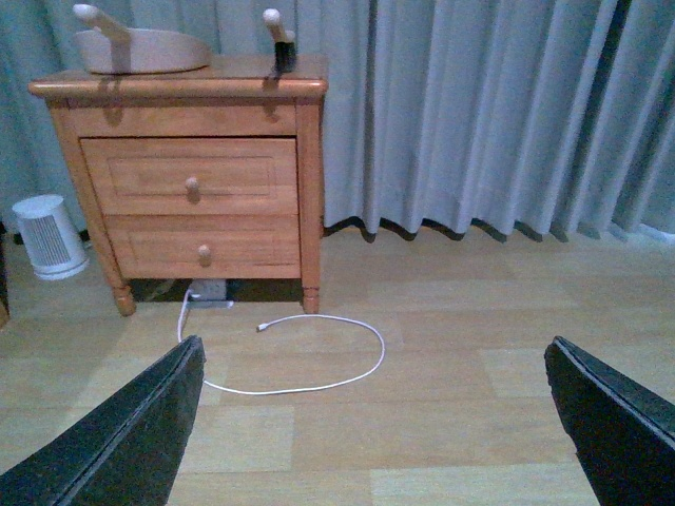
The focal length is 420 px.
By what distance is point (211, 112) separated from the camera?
2.384 ft

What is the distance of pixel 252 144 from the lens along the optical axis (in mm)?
758

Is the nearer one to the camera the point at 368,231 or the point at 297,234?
the point at 297,234

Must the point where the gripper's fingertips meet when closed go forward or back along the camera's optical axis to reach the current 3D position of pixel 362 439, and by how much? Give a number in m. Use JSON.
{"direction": "forward", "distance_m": 0.589}

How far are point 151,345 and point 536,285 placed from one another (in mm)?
922

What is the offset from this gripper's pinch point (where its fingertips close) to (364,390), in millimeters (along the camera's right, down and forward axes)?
(42, 224, 677)

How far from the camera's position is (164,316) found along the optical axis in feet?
3.116

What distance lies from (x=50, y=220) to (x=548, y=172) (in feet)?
4.098

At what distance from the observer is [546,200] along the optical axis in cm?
109.7

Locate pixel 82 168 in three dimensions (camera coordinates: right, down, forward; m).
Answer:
(-0.471, -0.166, 0.771)

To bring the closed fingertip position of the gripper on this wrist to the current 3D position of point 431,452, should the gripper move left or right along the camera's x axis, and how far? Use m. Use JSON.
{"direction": "right", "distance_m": 0.143}

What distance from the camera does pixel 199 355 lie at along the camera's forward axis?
99 millimetres

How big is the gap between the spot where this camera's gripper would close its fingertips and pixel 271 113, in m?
0.697

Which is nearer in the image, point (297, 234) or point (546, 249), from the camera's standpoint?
point (297, 234)

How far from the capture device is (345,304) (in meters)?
1.006

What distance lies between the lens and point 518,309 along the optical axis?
98.6cm

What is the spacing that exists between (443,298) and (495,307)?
12.1 centimetres

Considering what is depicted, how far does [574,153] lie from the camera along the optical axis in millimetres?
1064

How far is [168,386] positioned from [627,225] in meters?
1.329

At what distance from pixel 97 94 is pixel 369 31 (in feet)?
1.916

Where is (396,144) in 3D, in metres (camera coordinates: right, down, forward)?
(0.146, -0.280, 1.039)

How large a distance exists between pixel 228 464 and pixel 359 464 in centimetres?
20.4

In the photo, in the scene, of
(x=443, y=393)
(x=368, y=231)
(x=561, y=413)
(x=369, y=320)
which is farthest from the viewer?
(x=368, y=231)

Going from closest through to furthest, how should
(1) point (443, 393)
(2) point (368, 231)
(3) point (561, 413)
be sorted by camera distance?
(3) point (561, 413), (1) point (443, 393), (2) point (368, 231)

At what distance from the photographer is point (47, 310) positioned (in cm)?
97.1

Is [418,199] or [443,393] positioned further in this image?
[418,199]

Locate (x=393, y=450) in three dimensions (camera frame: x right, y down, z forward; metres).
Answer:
(0.091, 0.310, 0.671)
